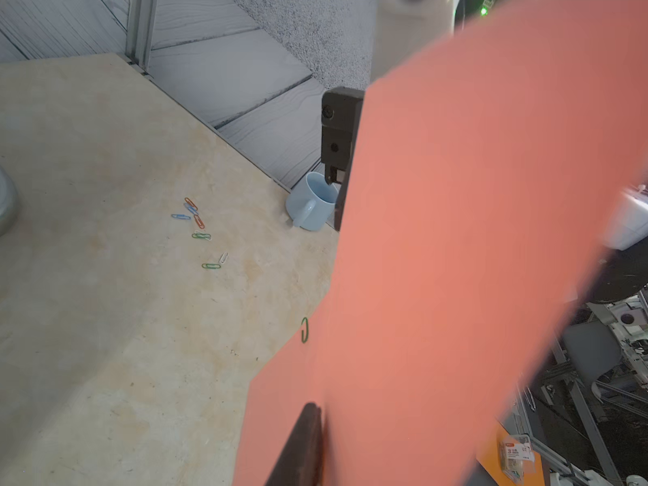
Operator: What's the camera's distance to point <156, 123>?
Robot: 554mm
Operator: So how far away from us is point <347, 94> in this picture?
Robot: 163mm
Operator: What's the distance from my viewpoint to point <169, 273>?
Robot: 399mm
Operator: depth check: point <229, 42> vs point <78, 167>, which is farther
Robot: point <229, 42>
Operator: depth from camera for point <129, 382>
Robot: 305mm
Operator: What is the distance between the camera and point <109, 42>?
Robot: 593mm
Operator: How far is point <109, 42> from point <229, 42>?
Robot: 231mm
